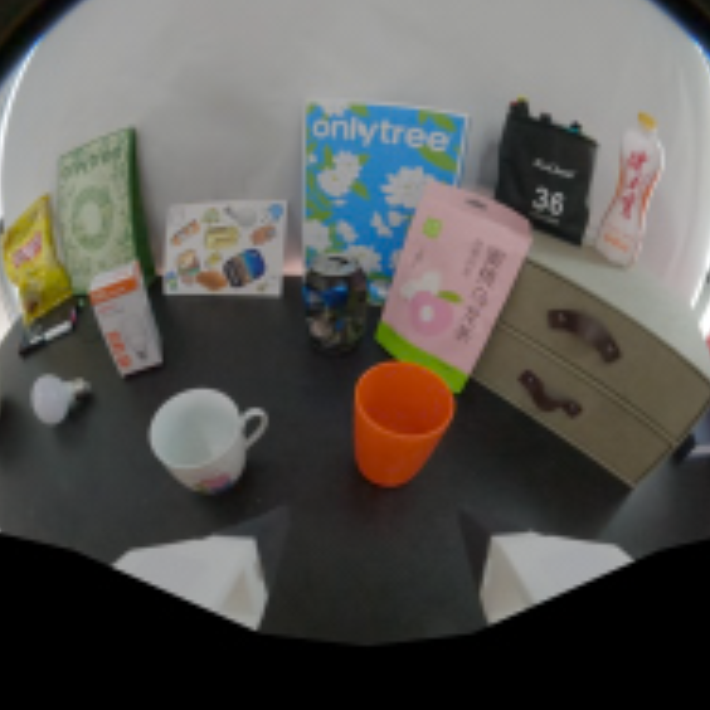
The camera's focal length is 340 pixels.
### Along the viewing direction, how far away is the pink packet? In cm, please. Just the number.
32.9

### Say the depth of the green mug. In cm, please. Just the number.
can't see any green mug

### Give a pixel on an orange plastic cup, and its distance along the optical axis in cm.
(402,421), 29.4 cm

